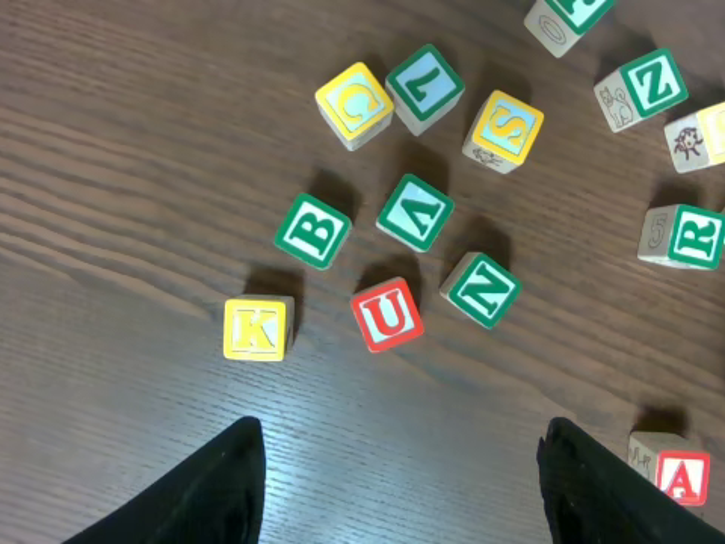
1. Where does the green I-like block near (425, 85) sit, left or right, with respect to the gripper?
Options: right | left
right
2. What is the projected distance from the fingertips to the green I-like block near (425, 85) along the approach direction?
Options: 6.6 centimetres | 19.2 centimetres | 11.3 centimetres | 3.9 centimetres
19.2 centimetres
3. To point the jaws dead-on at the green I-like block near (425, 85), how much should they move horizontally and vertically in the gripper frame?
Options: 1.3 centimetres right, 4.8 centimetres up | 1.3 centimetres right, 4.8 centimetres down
1.3 centimetres right, 4.8 centimetres up
